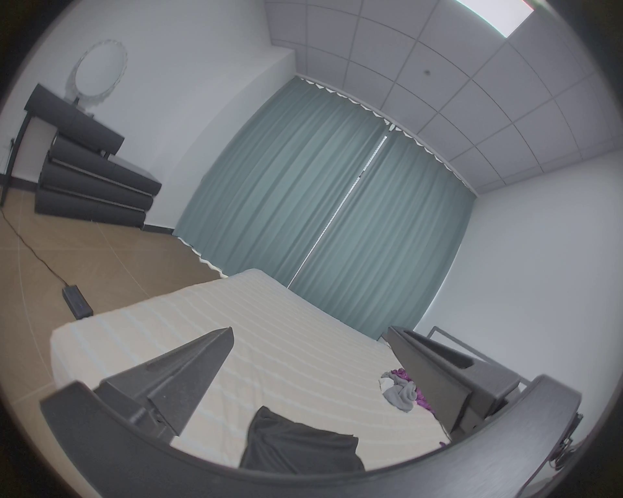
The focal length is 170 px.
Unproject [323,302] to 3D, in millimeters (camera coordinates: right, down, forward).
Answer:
(134, 606, 1850)

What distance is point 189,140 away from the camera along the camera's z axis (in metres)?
1.353

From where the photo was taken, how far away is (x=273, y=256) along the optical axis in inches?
72.59

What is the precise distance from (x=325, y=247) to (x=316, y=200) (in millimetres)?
534

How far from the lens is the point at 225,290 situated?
0.786 metres

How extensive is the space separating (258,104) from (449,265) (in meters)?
3.348

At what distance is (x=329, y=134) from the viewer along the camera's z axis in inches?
73.06

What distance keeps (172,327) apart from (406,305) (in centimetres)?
223.9

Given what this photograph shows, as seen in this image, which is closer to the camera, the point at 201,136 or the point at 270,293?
the point at 270,293

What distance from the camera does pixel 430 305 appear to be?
1.835 m

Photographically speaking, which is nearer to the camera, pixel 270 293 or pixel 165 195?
pixel 270 293

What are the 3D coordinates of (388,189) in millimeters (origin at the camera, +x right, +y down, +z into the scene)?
(937, -721, 1858)

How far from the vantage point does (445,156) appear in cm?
178.0

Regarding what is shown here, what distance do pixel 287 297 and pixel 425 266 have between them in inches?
67.65

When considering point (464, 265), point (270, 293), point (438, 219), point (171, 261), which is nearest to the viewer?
point (270, 293)

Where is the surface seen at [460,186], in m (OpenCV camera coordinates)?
(2.192, -0.923, 1.876)

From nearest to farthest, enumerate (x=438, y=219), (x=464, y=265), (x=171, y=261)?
(x=171, y=261) → (x=464, y=265) → (x=438, y=219)

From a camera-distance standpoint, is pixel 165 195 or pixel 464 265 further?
pixel 464 265

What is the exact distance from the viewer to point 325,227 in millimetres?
1855

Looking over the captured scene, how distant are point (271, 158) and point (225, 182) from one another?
620 millimetres

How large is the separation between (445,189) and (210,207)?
10.169 ft

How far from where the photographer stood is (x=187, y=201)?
1.776 meters

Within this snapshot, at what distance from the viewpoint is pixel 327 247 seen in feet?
6.080
